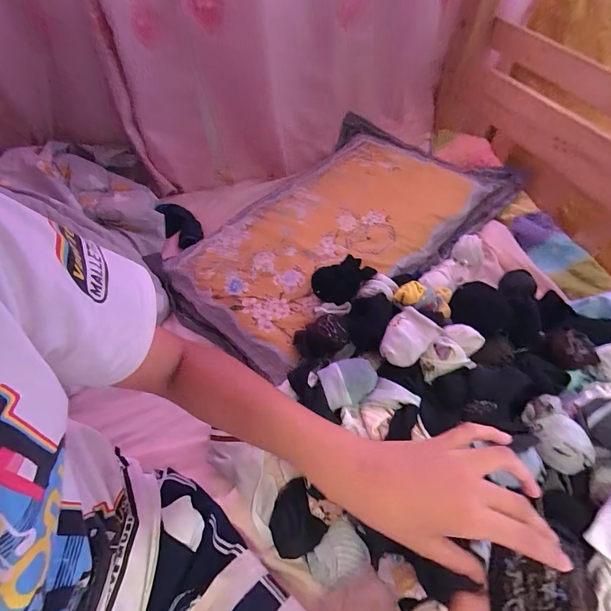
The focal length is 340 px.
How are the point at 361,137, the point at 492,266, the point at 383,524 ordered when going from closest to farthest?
the point at 383,524 → the point at 492,266 → the point at 361,137

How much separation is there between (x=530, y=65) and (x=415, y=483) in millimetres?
983

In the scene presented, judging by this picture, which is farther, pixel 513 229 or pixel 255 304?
pixel 513 229

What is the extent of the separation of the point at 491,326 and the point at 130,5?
960mm

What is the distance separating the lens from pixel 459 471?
259 millimetres

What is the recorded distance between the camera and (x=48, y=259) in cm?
24.4

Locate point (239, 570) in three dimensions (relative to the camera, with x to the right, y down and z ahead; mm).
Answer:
(-74, 296, 382)

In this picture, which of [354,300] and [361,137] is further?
[361,137]

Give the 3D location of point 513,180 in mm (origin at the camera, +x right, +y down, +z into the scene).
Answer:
(489, -292, 804)

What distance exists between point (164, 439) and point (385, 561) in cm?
37.7

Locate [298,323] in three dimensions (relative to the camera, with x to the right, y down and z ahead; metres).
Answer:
(-0.013, 0.033, 0.624)

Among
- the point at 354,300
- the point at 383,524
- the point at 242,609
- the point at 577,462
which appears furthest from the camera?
the point at 354,300

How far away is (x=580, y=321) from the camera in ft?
1.972

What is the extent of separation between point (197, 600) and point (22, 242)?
369mm

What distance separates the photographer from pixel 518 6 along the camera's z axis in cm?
80.8

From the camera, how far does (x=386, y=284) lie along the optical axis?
0.603m

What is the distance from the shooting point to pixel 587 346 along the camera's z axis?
534 millimetres

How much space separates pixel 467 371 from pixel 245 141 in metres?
0.883

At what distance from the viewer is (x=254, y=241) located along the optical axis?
757 mm

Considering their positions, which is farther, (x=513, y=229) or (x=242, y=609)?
(x=513, y=229)

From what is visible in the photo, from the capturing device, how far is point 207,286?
69.8cm

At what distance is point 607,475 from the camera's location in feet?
1.474

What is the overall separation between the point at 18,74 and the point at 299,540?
1110mm
